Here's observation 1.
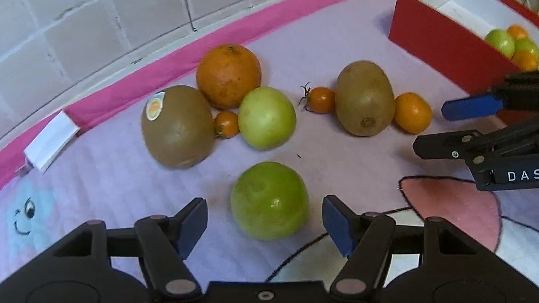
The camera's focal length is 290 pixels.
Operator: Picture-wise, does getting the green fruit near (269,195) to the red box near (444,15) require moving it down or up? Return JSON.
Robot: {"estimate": "up"}
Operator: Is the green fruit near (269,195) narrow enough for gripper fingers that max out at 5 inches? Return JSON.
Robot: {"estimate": true}
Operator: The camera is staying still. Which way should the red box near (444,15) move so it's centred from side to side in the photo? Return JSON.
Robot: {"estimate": "left"}
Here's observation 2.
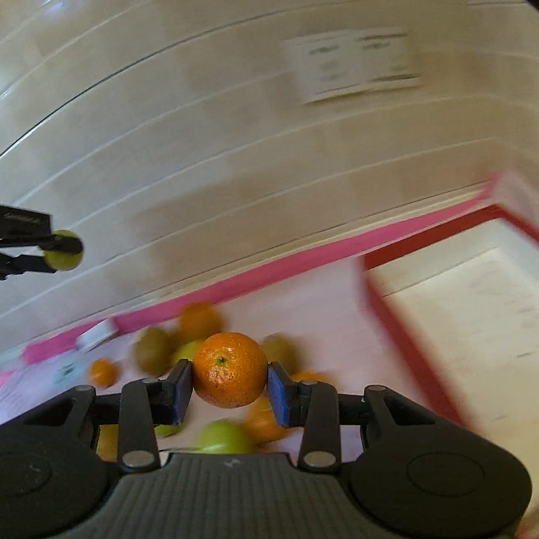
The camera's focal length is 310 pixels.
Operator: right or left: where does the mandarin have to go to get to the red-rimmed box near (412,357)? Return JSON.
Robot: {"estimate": "right"}
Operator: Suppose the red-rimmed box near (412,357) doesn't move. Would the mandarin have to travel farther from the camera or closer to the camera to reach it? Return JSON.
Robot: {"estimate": "farther"}
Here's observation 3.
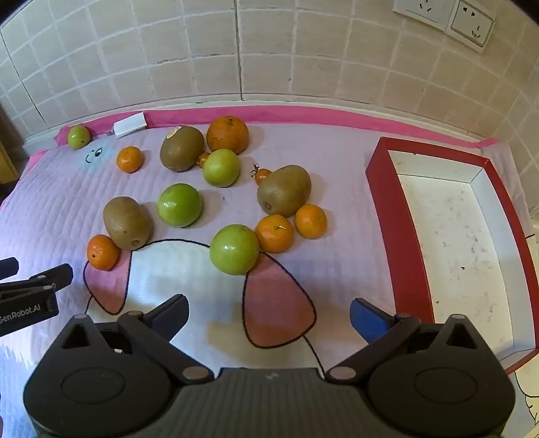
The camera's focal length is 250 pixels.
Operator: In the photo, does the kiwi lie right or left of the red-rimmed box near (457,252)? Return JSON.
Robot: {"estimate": "left"}
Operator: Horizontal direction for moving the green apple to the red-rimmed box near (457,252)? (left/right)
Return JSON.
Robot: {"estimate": "right"}
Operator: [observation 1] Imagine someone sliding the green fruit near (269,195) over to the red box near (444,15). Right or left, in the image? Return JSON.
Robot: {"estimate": "right"}
